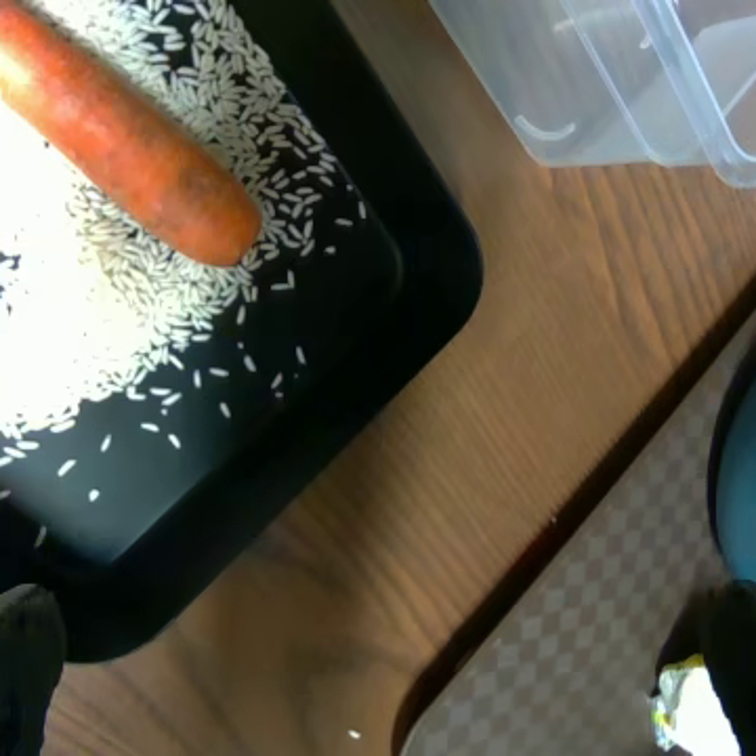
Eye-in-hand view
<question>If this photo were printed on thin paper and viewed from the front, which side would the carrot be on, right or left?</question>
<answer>Left.</answer>
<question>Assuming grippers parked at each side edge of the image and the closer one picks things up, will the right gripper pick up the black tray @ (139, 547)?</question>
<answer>No.</answer>
